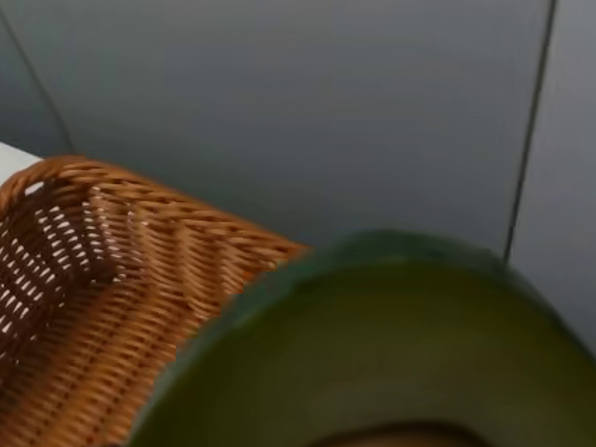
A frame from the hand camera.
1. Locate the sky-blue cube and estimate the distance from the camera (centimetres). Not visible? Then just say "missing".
missing
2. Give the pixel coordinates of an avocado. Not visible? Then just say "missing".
(376,432)
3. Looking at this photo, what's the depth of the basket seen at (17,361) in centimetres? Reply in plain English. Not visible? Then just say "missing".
Looks like 42.5 centimeters.
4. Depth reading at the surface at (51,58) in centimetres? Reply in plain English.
That's 70.2 centimeters.
